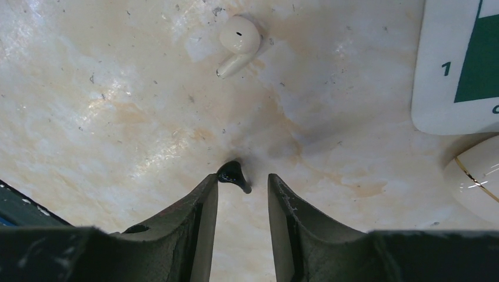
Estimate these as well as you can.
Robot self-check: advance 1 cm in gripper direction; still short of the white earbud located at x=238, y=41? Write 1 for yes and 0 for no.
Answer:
1
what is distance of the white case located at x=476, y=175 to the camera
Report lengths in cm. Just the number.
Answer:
12.2
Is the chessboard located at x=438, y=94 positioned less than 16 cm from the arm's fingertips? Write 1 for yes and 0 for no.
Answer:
1
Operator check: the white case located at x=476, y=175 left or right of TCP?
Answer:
right
